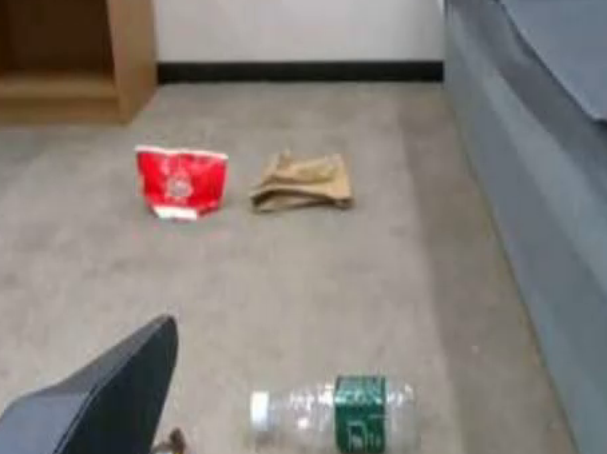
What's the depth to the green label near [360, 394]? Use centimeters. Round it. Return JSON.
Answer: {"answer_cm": 69}
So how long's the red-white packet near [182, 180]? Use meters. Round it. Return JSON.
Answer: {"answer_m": 0.15}
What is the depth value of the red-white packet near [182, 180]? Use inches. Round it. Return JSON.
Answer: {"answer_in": 47}
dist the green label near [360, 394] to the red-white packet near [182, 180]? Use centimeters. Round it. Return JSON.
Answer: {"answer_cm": 63}
